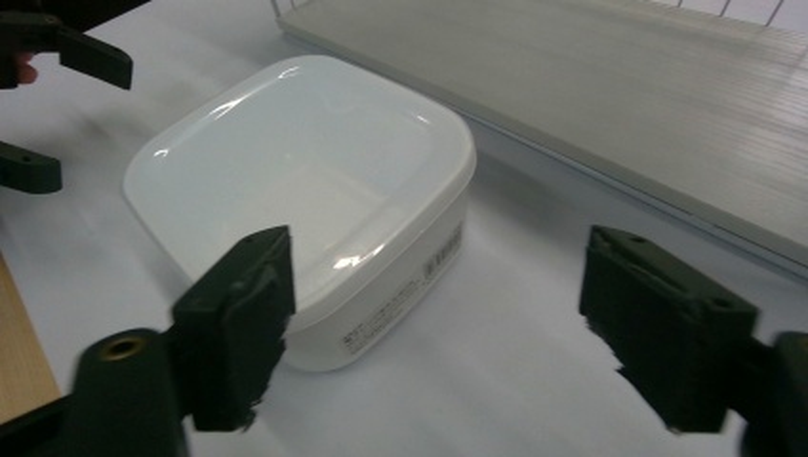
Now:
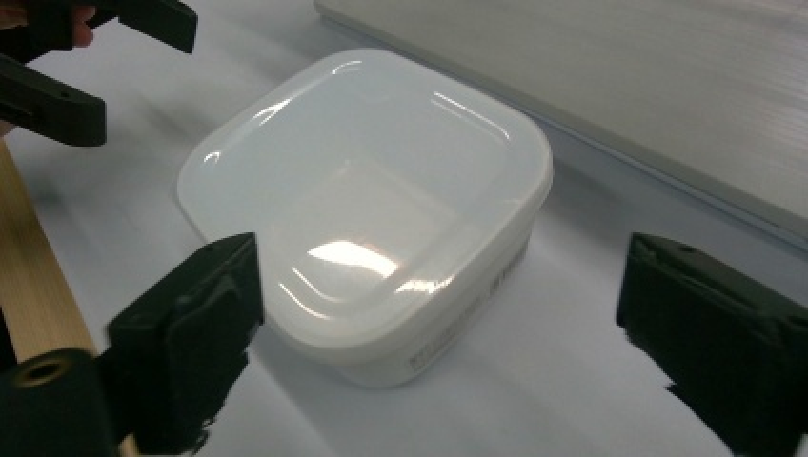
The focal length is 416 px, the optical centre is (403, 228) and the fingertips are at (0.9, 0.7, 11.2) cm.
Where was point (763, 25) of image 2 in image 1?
[679, 39]
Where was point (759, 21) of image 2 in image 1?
[676, 36]
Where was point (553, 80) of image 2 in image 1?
[492, 87]
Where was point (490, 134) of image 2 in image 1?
[418, 127]
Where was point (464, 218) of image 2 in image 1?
[390, 201]
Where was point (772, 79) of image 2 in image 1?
[687, 85]
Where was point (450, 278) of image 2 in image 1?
[373, 254]
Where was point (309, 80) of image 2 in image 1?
[258, 83]
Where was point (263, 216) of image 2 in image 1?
[216, 215]
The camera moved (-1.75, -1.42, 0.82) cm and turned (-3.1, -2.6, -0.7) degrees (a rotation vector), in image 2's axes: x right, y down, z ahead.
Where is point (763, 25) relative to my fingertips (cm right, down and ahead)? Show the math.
Match in image 1: (679, 39)
Lens distortion: small
Corrected for the turn = (679, 39) rotated by (3.1, 2.6, 0.7) degrees = (718, 8)
Parallax in x = 718 − 763 = -45 px
Pixels from centre = 718 − 403 = 315 px
Depth = (focal length × move right − pixels from centre × move ahead) / parallax = (416 × (-1.75) − 315 × 0.82) / (-45) = (-728 − 258.3) / (-45) = -986.3 / (-45) = 21.9 cm
Right of the camera ≈ 19.1 cm
Down from the camera ≈ -10.8 cm
Offset = (right, down, depth) − fingertips = (19.1, -10.8, 21.9) − (0.9, 0.7, 11.2) = (18.2, -11.5, 10.7) cm
Would closing now pinch that exact spot? no
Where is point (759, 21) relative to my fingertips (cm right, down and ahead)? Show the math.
Match in image 1: (676, 36)
Lens distortion: small
Corrected for the turn = (676, 36) rotated by (3.1, 2.6, 0.7) degrees = (715, 5)
Parallax in x = 715 − 759 = -44 px
Pixels from centre = 715 − 403 = 312 px
Depth = (focal length × move right − pixels from centre × move ahead) / parallax = (416 × (-1.75) − 312 × 0.82) / (-44) = (-728 − 255.84) / (-44) = -983.84 / (-44) = 22.4 cm
Right of the camera = (x − centre x) × depth / focal length = (759 − 403) × 22.4 / 416 = 19.2 cm
Down from the camera = (y − centre y) × depth / focal length = (21 − 228) × 22.4 / 416 = -11.1 cm
Offset = (right, down, depth) − fingertips = (19.2, -11.1, 22.4) − (0.9, 0.7, 11.2) = (18.3, -11.8, 11.2) cm
Would closing now pinch that exact spot? no
